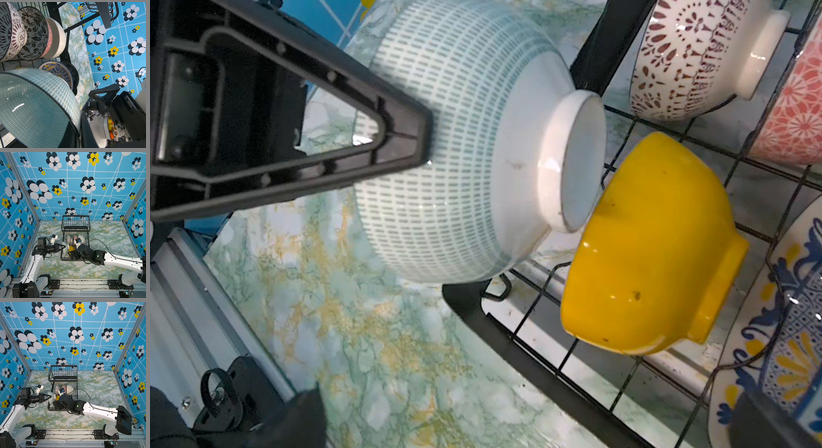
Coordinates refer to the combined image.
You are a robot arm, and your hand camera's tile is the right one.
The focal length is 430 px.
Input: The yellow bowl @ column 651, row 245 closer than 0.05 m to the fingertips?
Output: no
